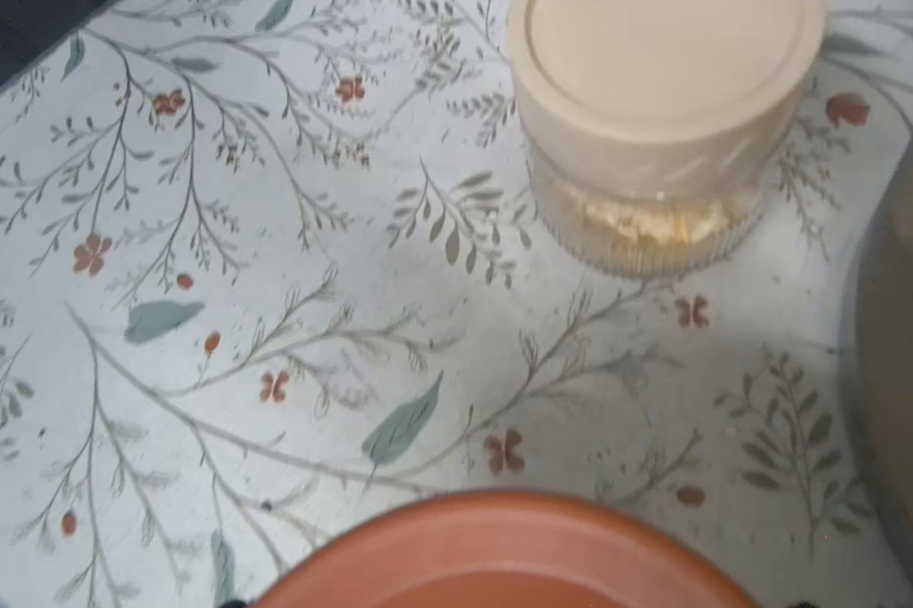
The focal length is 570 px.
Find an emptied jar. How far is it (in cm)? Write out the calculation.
Pixel: (666, 8)
Edge pixels: (508, 31), (786, 132)
Size in pixels = sqrt((786 - 508)**2 + (132 - 31)**2) = 296 px
Actual size ~ 7.3 cm
Distance = focal length * actual size / size in pixels = 570 * 7.3 / 296 = 14.1 cm
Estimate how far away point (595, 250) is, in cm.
18.2
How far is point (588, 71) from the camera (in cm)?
14.1
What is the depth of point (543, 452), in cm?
17.9
